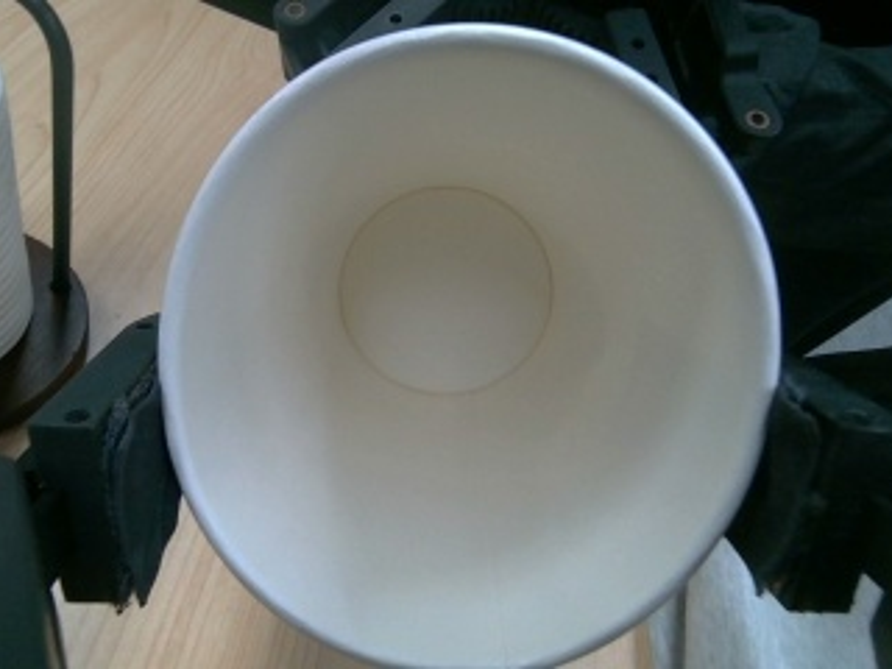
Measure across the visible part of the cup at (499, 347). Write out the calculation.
Physical size ≈ 7.8 cm
Opposite edges: (160, 347), (779, 347)
Size in pixels = 779 - 160 = 619 px
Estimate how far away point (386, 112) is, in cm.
8.6
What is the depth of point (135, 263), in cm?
29.0
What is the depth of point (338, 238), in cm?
12.3
